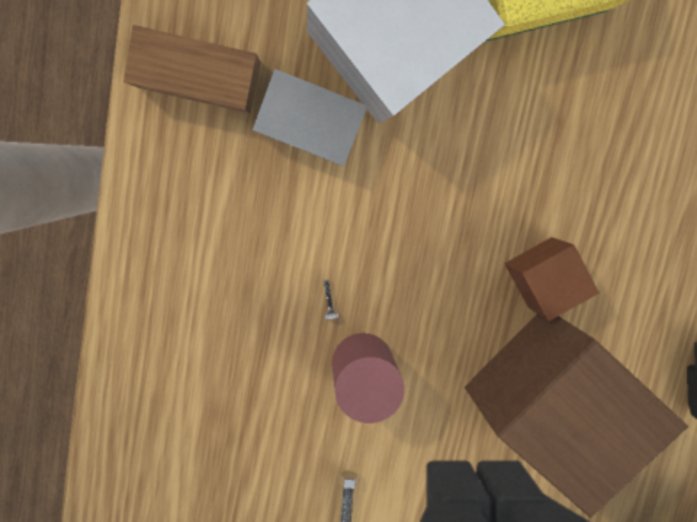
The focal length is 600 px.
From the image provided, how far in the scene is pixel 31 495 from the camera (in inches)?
48.74

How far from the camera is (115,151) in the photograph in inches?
11.70

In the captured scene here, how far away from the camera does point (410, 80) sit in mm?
246

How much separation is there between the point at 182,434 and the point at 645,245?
10.43 inches

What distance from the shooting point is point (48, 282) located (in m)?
1.17

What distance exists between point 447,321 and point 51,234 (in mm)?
1046

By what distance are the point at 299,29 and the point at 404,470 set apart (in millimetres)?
239

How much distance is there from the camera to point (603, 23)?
11.91 inches

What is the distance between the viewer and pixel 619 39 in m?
0.30

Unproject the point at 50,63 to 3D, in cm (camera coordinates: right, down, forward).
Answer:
(-55.9, -37.2, 109.7)

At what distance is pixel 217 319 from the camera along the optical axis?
12.40 inches

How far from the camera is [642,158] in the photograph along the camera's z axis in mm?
315

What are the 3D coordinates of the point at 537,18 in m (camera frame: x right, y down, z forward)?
(0.081, -0.105, 0.265)

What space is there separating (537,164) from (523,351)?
0.310 ft

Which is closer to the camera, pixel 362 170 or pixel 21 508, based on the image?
pixel 362 170

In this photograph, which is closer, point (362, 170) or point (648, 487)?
point (362, 170)
